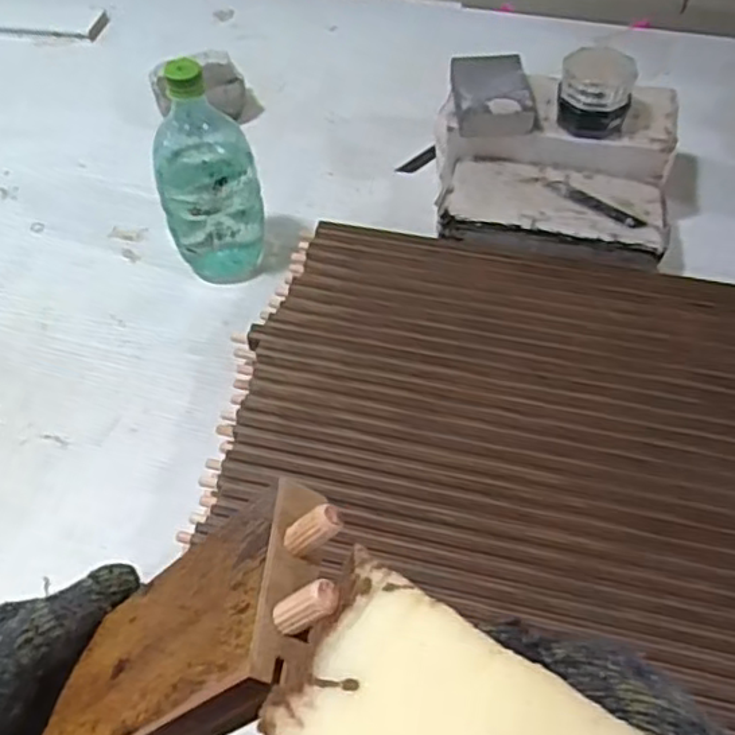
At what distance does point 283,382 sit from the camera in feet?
1.978

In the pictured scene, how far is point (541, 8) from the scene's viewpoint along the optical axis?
107.9cm

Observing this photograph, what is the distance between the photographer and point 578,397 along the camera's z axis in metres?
0.596

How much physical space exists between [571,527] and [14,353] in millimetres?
511

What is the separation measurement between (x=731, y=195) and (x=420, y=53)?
0.445m

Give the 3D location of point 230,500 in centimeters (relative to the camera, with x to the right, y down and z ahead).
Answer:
(-9.8, 9.5, 54.4)

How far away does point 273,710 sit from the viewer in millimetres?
156

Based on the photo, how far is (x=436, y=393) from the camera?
0.598 metres

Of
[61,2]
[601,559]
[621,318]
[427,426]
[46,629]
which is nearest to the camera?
[46,629]

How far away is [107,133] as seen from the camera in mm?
912

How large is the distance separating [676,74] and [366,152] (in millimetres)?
404

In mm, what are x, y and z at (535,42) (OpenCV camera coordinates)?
(229, -444, 1040)

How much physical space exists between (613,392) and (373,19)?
72.3cm

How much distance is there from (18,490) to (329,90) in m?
0.615

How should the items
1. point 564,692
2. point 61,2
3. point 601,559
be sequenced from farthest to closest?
point 61,2, point 601,559, point 564,692

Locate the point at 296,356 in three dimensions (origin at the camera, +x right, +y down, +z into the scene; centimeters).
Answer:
(-5.7, -0.9, 61.7)

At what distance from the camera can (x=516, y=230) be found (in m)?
0.704

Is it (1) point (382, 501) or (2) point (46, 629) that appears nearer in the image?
(2) point (46, 629)

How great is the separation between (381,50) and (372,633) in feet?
3.219

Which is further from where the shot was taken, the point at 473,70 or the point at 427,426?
the point at 473,70

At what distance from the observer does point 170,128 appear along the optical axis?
65.5cm

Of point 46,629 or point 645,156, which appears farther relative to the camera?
point 645,156

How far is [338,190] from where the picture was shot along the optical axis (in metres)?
0.832
